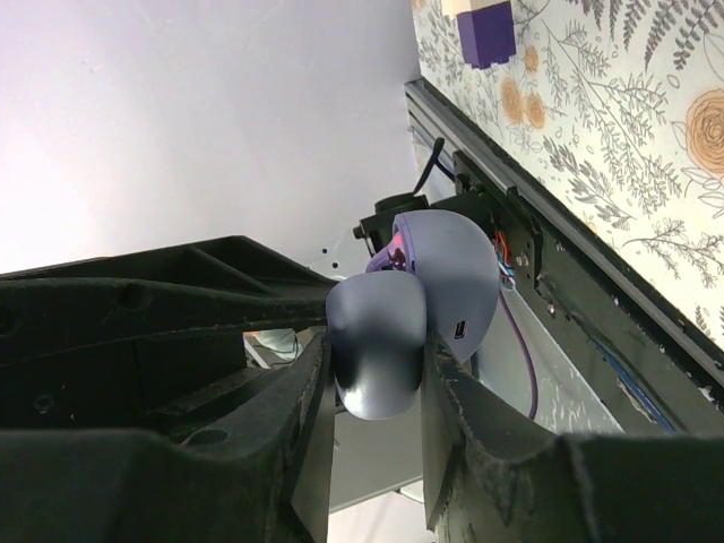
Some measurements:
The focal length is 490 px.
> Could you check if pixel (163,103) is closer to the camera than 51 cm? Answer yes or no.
no
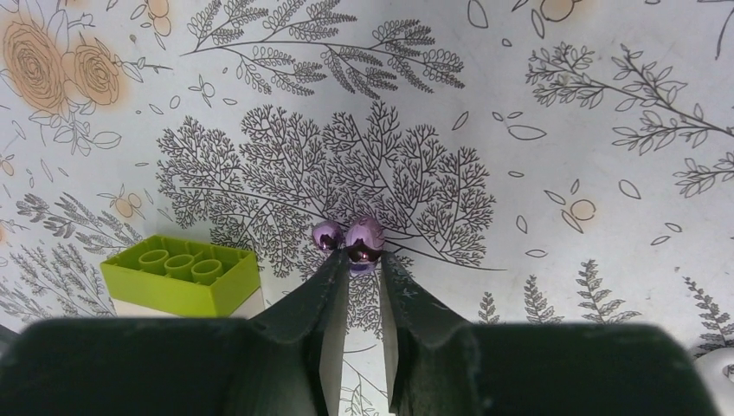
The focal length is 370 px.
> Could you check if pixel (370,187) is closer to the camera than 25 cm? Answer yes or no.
yes
